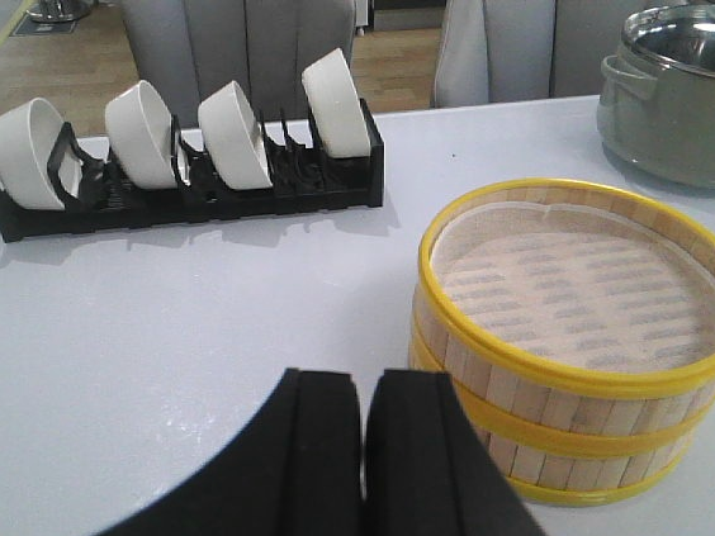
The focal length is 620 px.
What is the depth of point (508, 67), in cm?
104.8
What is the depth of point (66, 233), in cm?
66.3
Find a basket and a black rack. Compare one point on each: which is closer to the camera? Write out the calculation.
Basket: pixel (585, 313), depth ≈ 44.1 cm
Black rack: pixel (311, 183), depth ≈ 70.8 cm
Depths: 44.1 < 70.8
Closer: basket
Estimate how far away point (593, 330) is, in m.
0.43
